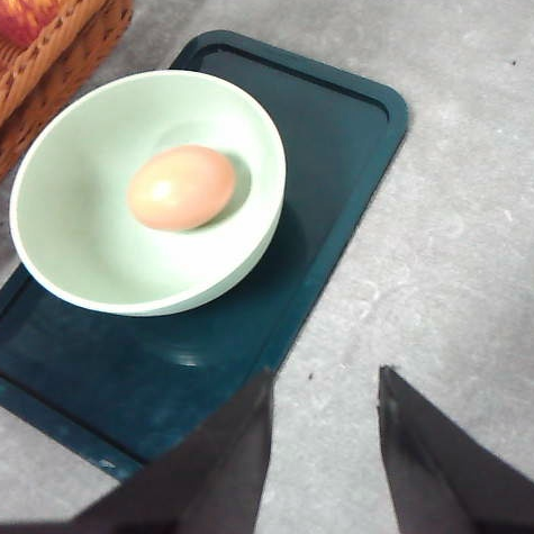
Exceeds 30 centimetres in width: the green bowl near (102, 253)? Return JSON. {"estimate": false}
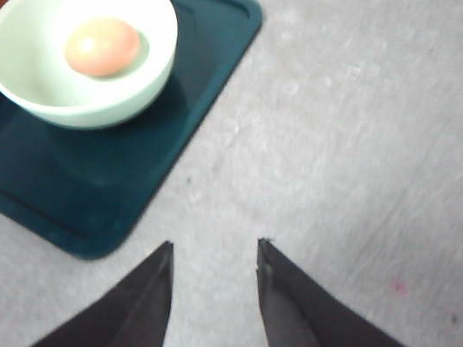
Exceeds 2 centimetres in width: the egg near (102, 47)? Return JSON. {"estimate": true}
